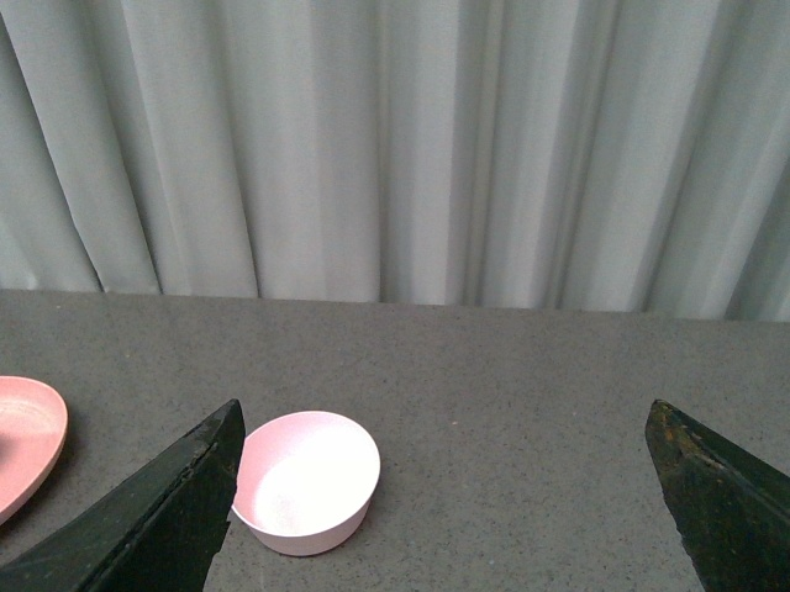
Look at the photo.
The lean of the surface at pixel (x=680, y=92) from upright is 1 degree.
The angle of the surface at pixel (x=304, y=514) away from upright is 83 degrees.
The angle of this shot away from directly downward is 59 degrees.
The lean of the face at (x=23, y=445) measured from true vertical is 81 degrees.
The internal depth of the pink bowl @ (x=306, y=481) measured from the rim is 4.3 centimeters.
